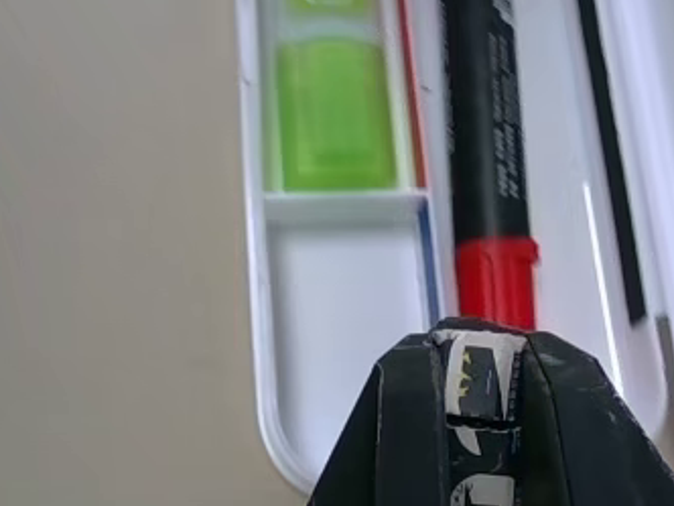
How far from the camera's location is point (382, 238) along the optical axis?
7.17 inches

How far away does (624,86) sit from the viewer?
19.2 cm

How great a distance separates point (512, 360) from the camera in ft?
0.371

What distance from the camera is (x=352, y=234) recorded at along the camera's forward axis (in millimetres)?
182

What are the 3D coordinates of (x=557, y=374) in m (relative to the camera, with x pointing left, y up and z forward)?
(-0.029, -0.016, 0.103)

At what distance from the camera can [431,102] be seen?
0.195 meters

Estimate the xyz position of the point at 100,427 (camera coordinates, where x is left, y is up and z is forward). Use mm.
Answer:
(49, -36, 168)

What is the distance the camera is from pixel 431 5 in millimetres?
204

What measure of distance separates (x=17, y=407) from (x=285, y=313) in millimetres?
57

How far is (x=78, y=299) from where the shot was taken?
0.578 feet

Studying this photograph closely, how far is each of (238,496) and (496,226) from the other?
0.079m

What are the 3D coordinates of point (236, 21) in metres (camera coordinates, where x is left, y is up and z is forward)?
(0.024, 0.056, 0.203)

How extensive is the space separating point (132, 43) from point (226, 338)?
0.075 m

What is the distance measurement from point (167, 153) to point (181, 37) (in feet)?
0.100

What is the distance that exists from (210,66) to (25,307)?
0.070 meters

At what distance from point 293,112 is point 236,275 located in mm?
38

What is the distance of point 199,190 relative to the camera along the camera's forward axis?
0.187 m

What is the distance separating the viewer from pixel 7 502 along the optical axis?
0.161m
